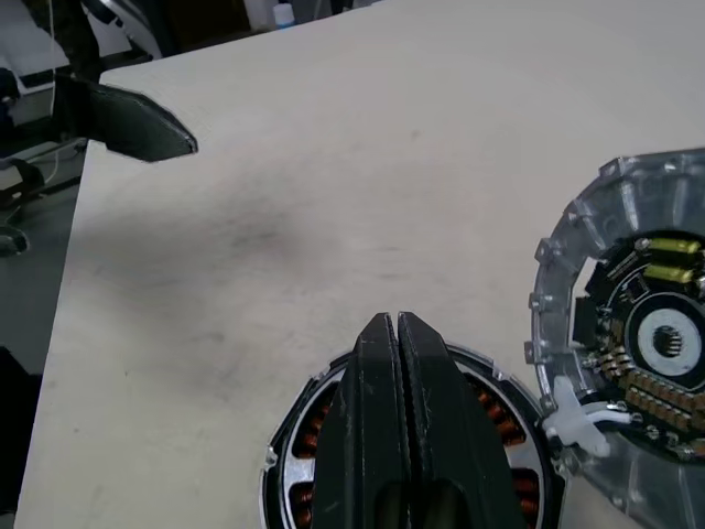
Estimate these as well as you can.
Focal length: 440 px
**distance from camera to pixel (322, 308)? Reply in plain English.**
10.1 inches.

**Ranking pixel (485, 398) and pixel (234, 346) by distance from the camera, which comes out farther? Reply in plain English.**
Pixel (234, 346) sits farther back.

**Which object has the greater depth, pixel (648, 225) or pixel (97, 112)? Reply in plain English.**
That's pixel (97, 112).

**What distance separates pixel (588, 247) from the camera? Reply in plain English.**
Close to 4.5 inches.

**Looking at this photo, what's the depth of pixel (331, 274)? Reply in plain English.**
About 10.9 inches from the camera.

